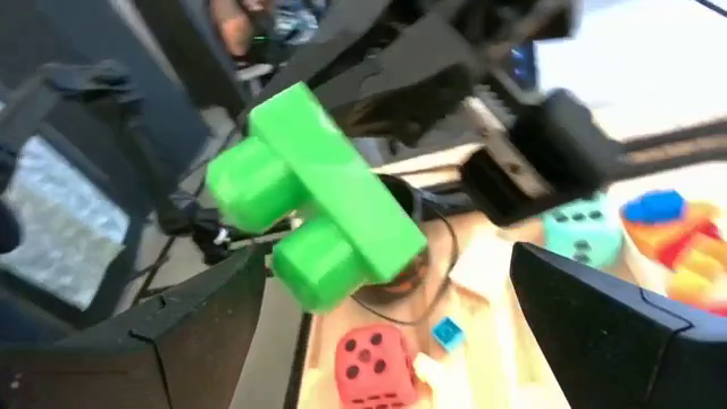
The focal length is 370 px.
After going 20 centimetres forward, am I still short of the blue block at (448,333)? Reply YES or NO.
YES.
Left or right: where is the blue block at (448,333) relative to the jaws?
Pretty sure it's right.
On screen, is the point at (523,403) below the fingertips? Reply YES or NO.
YES.
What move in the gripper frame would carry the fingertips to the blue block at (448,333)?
Go 10.0 centimetres to the right, 27.3 centimetres down and 29.2 centimetres forward.
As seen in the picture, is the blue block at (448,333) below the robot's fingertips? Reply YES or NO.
YES.
